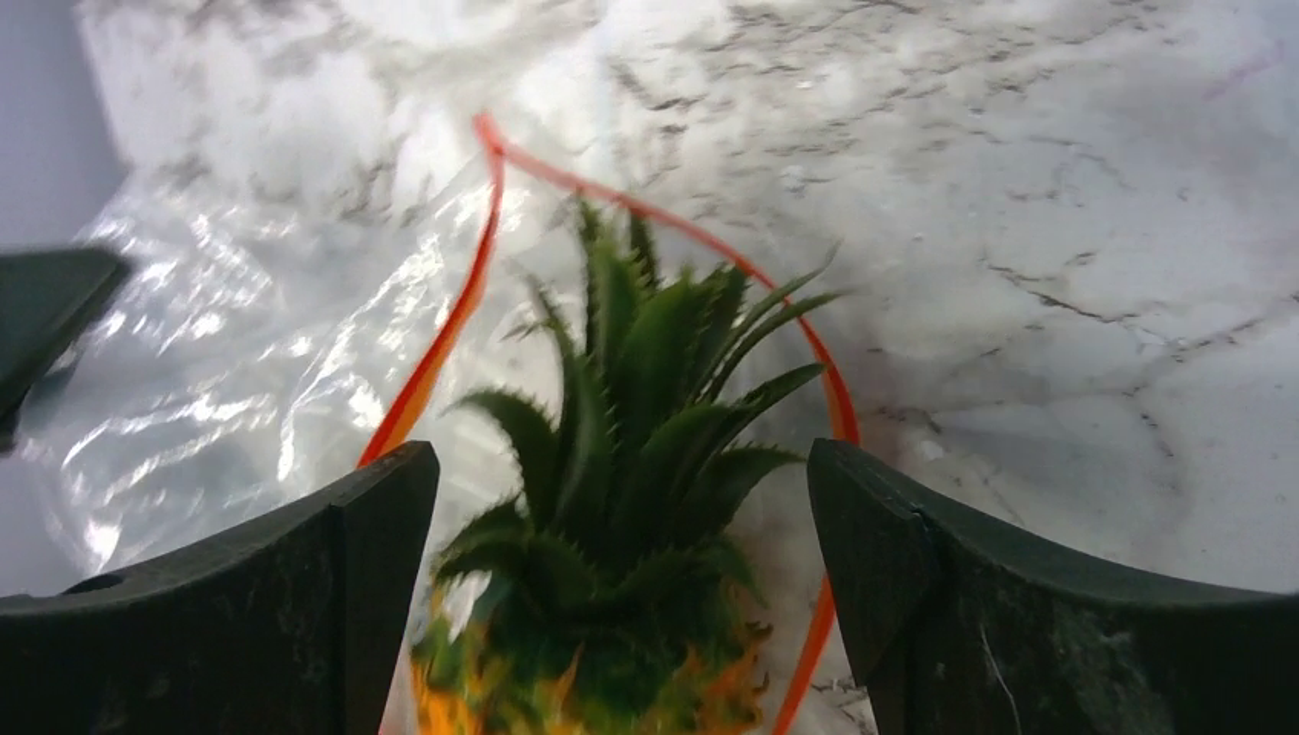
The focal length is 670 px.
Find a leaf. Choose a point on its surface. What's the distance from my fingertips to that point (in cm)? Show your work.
Where the fingertips would meet: at (623, 454), depth ≈ 14.9 cm
Leaf: at (516, 414), depth ≈ 15.7 cm
Forward = object depth − fingertip depth = 15.7 − 14.9 = 0.8 cm
Right of the fingertips ≈ -2.6 cm
Down from the fingertips ≈ -0.8 cm
Distance = √(forward² + right² + down²) = √(0.8² + (-2.6)² + (-0.8)²) = 2.8 cm
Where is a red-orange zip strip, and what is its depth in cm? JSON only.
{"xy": [435, 363], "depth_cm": 28.4}
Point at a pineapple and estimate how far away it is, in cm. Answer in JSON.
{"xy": [607, 642], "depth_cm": 15.0}
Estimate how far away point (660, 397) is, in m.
0.149
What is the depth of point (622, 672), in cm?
14.8
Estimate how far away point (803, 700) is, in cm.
21.0
